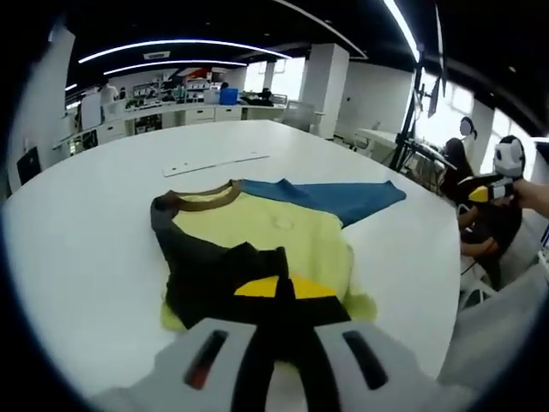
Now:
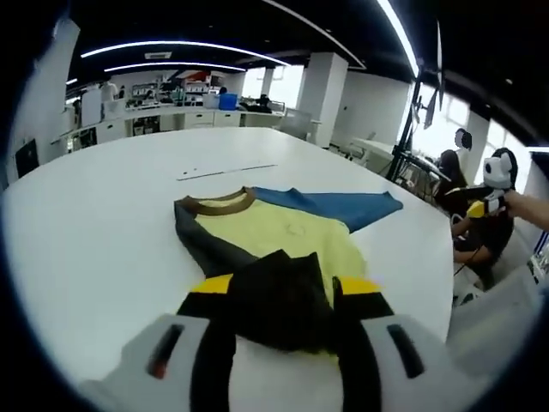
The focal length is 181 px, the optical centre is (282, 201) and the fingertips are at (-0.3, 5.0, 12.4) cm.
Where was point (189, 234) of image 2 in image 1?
[163, 232]
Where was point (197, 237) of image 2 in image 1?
[170, 234]
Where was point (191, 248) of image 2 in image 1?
[165, 246]
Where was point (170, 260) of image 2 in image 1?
[146, 258]
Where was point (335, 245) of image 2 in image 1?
[324, 241]
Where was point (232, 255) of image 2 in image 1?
[201, 253]
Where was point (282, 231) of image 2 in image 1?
[267, 225]
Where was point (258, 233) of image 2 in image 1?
[240, 229]
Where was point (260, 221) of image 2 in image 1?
[243, 216]
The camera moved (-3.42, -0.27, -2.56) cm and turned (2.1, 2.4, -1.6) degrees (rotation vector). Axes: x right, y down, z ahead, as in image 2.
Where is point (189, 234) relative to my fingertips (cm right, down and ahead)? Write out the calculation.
Same point in image 1: (163, 232)
Lens distortion: too large to triangulate
Estimated depth ≈ 20.4 cm
Right of the camera ≈ -11.8 cm
Down from the camera ≈ 4.2 cm
From the fingertips = (right, down, depth) − fingertips = (-11.8, 4.2, 20.4) − (-0.3, 5.0, 12.4) = (-11.5, -0.8, 8.0) cm
Between the fingers? no
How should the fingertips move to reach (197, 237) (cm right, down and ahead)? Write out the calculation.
Same point in image 1: (170, 234)
Lens distortion: too large to triangulate
Estimated depth ≈ 19.9 cm
Right of the camera ≈ -10.3 cm
Down from the camera ≈ 4.3 cm
From the fingertips = (right, down, depth) − fingertips = (-10.3, 4.3, 19.9) − (-0.3, 5.0, 12.4) = (-10.0, -0.7, 7.5) cm
Between the fingers? no
